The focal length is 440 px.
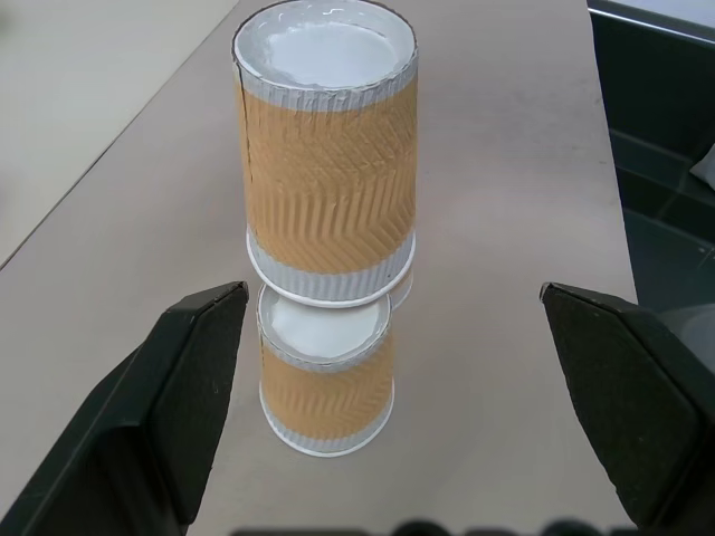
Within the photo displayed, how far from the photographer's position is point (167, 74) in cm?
40.1

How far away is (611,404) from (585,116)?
1.299 feet

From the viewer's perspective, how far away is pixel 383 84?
0.108 m

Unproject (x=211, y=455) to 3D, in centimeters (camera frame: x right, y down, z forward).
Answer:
(-2.6, 3.3, 7.8)

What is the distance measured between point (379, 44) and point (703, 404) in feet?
0.355

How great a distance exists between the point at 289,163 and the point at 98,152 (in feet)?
0.955

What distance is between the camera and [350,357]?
167mm

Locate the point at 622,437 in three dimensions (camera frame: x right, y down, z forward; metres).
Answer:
(0.045, 0.029, 0.074)

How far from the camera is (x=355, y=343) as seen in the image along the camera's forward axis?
0.170m

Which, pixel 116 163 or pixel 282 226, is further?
pixel 116 163

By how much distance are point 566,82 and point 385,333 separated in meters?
0.382

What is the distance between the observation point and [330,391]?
180 millimetres

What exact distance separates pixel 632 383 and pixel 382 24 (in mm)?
109

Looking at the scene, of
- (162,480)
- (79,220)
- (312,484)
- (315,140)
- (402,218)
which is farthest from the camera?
(79,220)

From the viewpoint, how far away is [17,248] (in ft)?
0.924

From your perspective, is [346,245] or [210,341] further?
[346,245]

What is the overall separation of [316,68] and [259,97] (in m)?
0.017

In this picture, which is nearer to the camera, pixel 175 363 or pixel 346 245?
pixel 175 363

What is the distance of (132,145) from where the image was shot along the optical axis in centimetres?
34.3

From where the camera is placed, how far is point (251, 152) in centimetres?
12.4

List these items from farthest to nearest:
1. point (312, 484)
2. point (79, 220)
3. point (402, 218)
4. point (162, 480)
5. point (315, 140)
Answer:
point (79, 220)
point (312, 484)
point (402, 218)
point (315, 140)
point (162, 480)

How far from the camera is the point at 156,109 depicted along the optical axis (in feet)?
1.214

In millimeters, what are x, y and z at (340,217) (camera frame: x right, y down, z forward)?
(-5, -15, 127)
